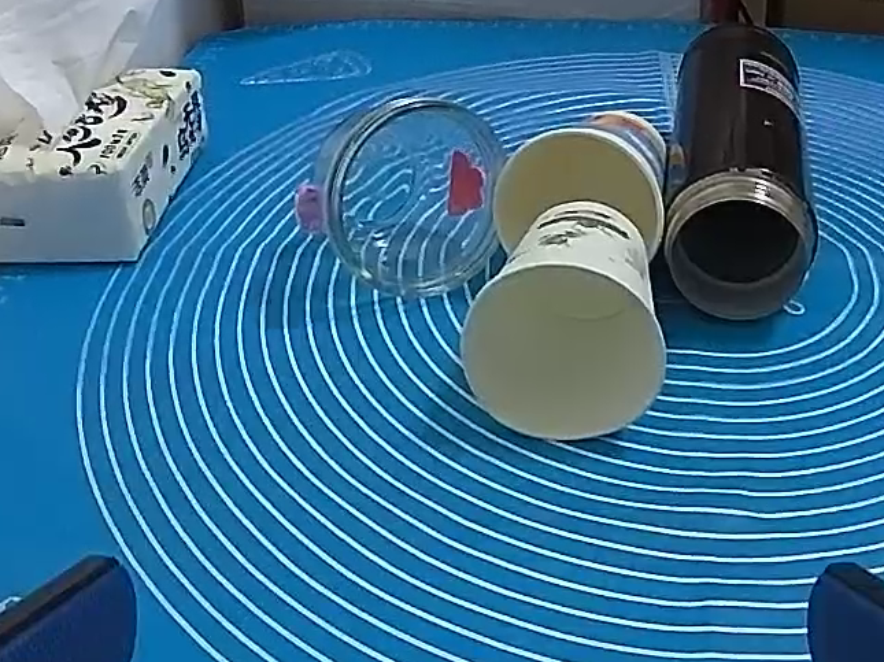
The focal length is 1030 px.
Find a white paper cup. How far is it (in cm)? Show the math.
Position in the image: (561, 348)
Edge pixels: (462, 342), (652, 306)
Span in the image = √((652 - 462)² + (342 - 306)²) = 193 px
Real span ≈ 6.6 cm
Distance = focal length × real span / span in the image = 1030 × 6.6 / 193 = 35.2 cm
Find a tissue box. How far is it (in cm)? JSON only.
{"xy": [81, 193], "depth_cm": 45.8}
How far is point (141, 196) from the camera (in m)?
0.479
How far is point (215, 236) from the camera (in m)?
0.499
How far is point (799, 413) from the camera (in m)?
0.372
